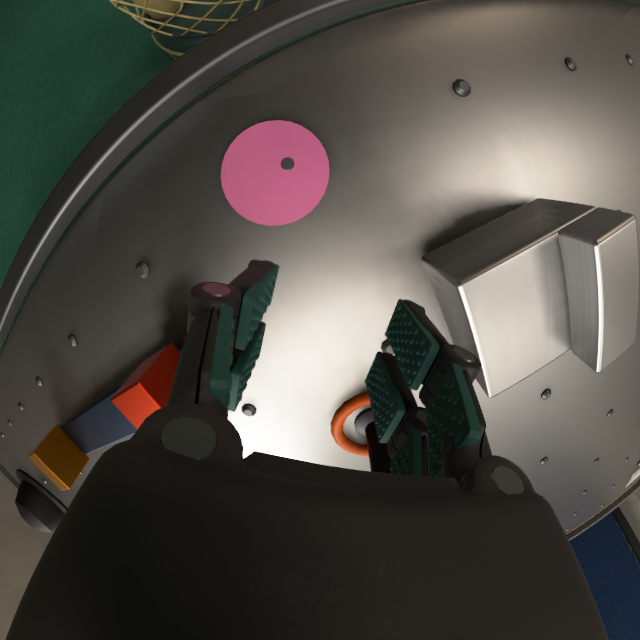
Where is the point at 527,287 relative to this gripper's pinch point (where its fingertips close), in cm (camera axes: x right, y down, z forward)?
(17.7, -3.9, 7.8)

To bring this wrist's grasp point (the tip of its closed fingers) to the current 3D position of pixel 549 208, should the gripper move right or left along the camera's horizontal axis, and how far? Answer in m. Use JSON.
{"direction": "right", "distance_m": 0.235}

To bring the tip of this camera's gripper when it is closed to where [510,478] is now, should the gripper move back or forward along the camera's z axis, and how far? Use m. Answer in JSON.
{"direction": "back", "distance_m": 0.087}

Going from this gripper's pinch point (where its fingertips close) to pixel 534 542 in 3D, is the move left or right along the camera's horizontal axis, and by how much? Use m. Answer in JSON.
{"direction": "right", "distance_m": 0.030}

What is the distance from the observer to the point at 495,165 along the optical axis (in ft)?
0.828

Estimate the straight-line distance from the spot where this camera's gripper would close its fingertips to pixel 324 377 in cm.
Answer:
24.4

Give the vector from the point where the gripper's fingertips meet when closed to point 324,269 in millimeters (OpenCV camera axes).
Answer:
(2, -64, 179)

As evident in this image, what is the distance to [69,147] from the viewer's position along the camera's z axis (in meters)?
0.904

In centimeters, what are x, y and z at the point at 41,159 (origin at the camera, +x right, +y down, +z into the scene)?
(-154.1, -88.8, 90.3)

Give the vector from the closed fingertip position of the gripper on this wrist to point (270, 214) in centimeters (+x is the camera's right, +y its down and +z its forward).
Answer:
(-5.2, -11.6, 14.8)

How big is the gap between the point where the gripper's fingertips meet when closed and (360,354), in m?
0.228

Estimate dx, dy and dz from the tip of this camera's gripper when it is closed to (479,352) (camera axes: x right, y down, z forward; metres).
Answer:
(0.141, 0.019, 0.106)

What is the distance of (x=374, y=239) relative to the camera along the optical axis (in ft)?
0.964

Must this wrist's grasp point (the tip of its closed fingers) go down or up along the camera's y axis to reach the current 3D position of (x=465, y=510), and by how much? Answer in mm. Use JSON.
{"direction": "down", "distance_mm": 17}

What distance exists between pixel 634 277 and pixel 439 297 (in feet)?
0.690

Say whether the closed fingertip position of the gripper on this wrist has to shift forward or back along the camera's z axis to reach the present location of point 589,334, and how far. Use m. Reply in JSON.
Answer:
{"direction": "forward", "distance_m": 0.058}

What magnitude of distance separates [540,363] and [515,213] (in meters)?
0.164

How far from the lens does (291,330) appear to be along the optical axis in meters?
0.338

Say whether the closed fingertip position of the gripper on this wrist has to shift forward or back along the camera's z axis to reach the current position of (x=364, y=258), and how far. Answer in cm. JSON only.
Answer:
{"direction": "forward", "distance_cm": 17.4}
